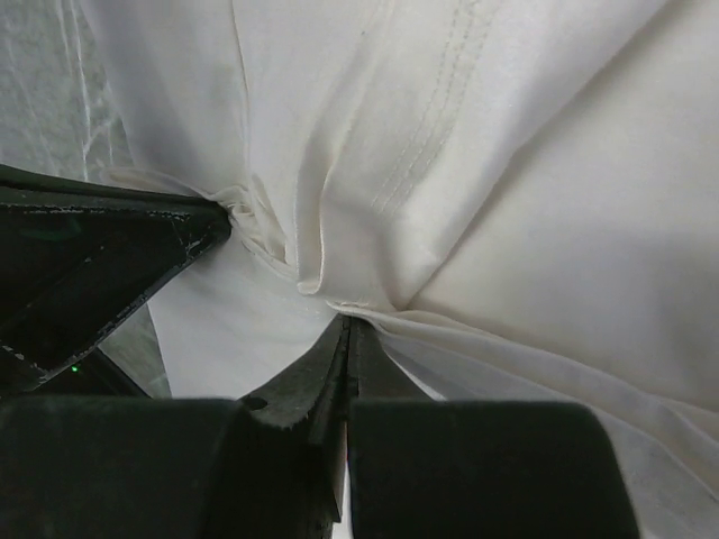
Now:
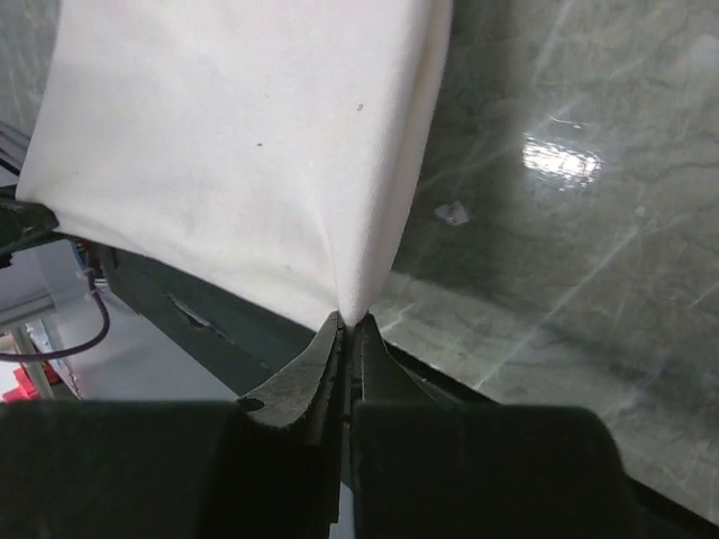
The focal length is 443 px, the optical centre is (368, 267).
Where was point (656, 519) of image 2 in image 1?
out of view
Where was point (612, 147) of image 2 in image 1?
out of view
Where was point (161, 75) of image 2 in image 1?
hidden
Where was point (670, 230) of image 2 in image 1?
out of view
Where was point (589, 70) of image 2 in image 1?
out of view
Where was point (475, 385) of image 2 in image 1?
out of view
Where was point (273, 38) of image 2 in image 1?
out of view
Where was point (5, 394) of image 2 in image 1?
out of view
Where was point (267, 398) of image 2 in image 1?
on the gripper
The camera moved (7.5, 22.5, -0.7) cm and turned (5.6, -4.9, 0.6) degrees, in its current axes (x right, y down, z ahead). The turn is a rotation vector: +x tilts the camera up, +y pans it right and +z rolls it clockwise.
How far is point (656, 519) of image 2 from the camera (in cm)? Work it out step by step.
Same point in image 1: out of view, so can't triangulate
Depth by eye: about 15.0 cm
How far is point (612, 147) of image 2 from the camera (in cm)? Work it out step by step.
Same point in image 1: out of view, so can't triangulate
Depth by eye: about 12.1 cm
